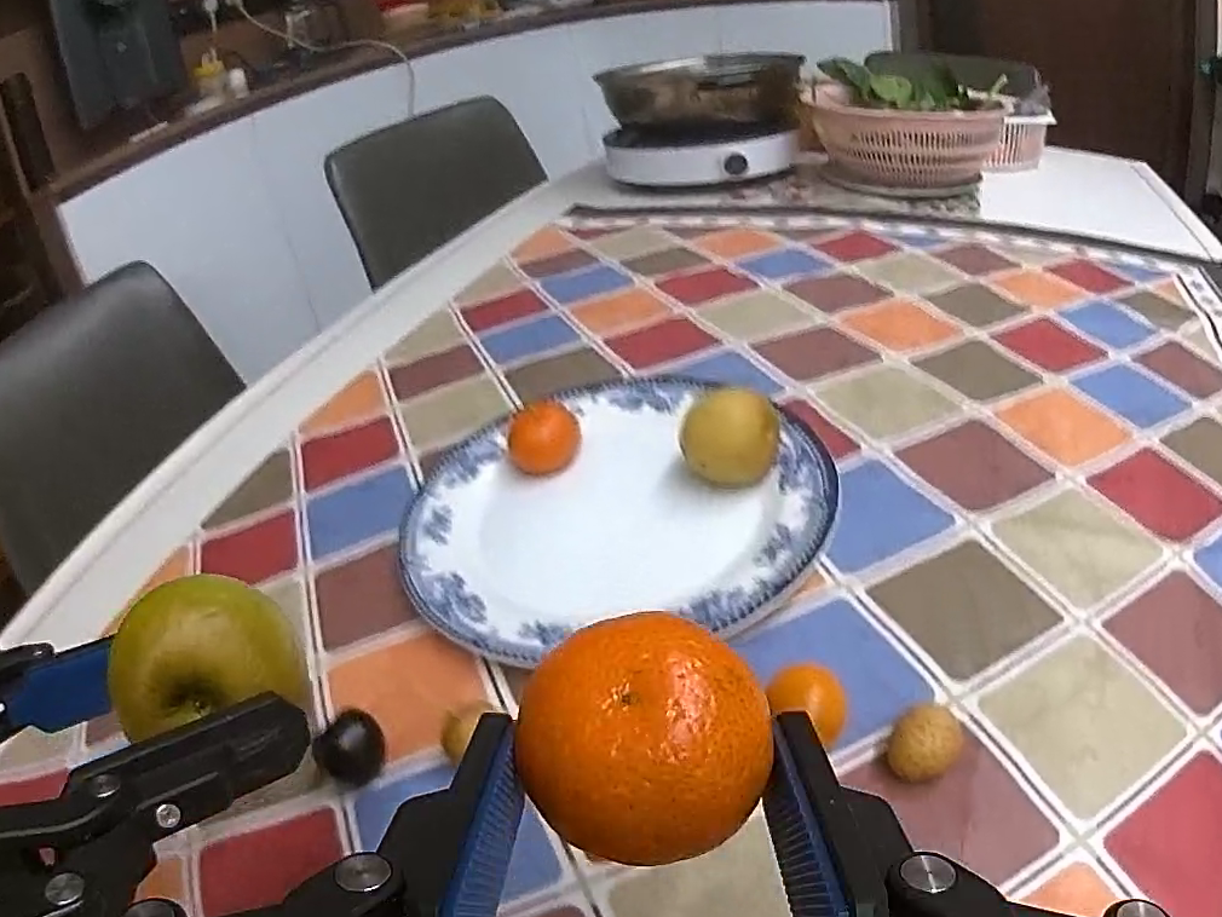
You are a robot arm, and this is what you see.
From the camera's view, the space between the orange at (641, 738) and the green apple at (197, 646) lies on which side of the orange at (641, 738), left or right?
left
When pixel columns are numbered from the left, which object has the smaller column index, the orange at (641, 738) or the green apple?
the green apple
